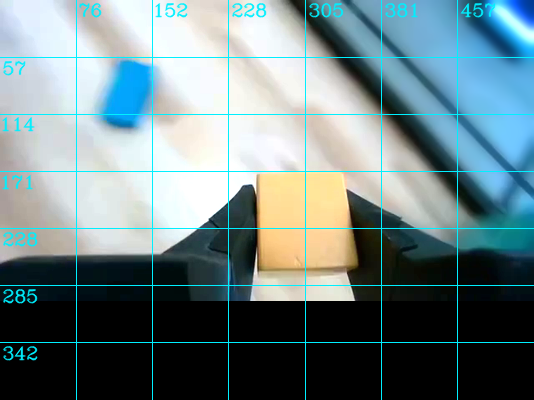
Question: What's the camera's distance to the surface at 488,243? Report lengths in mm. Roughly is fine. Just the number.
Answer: 243

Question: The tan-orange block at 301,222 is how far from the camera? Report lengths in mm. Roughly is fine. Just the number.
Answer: 86

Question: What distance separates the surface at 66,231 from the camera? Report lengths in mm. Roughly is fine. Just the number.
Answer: 205

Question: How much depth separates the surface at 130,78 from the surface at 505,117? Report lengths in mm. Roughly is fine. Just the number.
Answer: 1361

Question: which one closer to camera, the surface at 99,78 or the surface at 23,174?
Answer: surface at 23,174

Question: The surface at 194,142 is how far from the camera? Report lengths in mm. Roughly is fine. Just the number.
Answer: 256

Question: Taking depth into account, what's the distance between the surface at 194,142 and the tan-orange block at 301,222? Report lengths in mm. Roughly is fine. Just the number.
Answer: 191

